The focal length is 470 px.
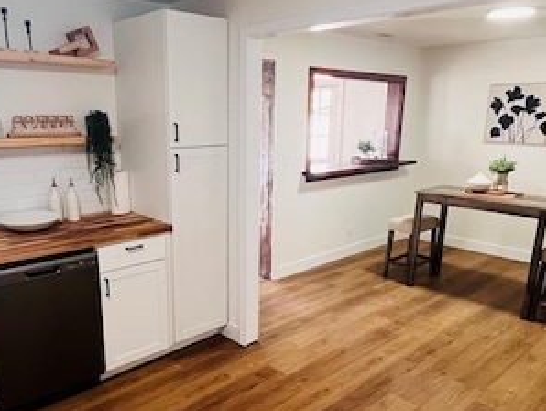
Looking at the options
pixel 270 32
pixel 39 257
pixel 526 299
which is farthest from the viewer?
pixel 526 299

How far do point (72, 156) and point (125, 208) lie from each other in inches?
19.2

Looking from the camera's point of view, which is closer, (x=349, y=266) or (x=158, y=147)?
(x=158, y=147)

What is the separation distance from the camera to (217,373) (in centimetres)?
287

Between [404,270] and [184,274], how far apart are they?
281 centimetres

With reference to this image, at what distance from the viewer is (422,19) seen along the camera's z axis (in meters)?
4.09

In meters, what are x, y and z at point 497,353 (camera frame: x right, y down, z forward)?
(1.54, 1.05, 3.30)

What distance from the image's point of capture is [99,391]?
8.60 ft

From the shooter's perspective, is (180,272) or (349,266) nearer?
(180,272)

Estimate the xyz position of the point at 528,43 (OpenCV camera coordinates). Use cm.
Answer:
(265, -166, 529)

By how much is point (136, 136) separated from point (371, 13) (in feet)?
5.33

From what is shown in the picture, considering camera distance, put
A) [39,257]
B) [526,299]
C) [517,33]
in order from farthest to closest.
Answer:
[517,33]
[526,299]
[39,257]

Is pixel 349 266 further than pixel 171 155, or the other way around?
pixel 349 266

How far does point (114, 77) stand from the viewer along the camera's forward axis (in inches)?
126

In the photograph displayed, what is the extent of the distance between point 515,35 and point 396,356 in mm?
3737

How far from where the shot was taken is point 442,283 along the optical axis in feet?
15.4

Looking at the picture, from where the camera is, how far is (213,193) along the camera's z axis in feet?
10.2

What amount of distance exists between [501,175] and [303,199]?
1.83m

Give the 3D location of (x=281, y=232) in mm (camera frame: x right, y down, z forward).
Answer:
(56, 294, 4734)

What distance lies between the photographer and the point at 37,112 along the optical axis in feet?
9.40

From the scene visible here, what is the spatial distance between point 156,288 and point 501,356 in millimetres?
2382

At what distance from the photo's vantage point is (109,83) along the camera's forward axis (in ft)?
10.4

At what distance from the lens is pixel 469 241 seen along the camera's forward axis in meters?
5.94
